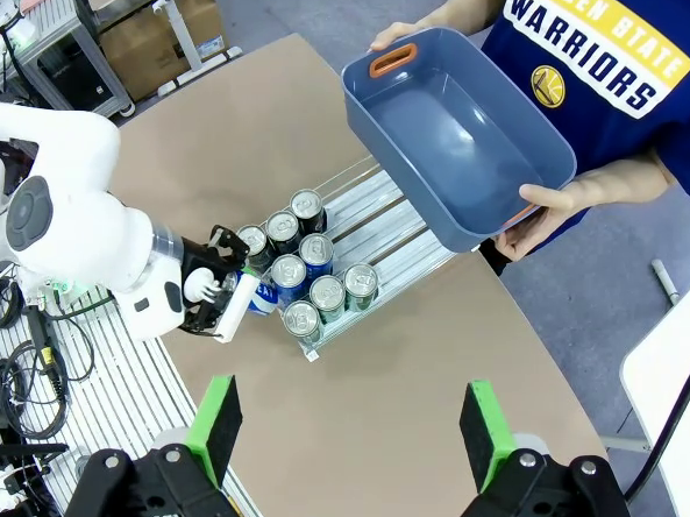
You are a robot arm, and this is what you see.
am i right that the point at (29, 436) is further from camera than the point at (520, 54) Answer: yes
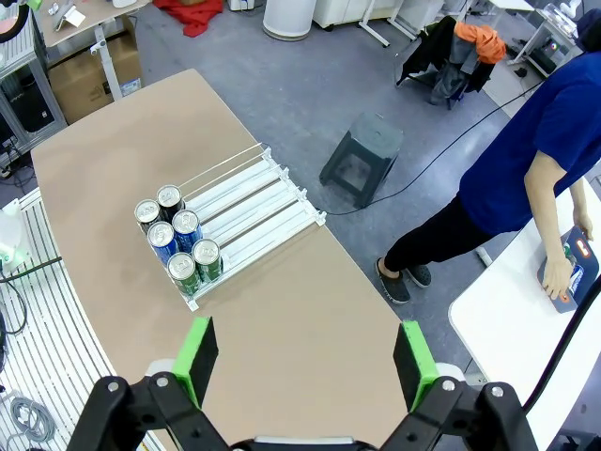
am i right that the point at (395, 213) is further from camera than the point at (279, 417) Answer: yes
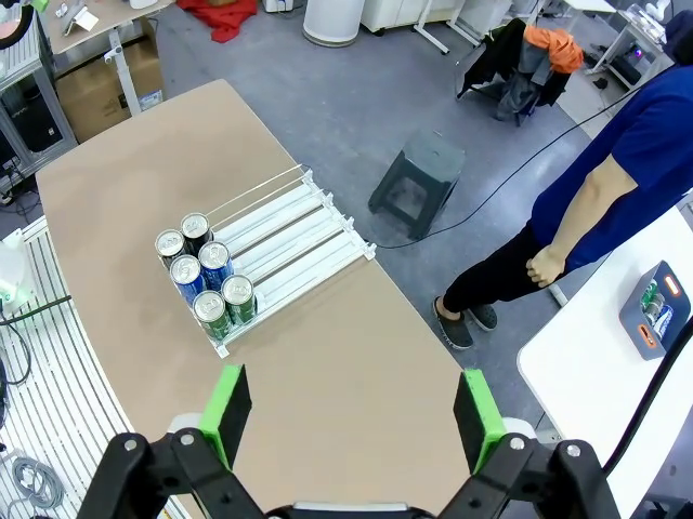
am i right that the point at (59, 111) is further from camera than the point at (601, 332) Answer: yes
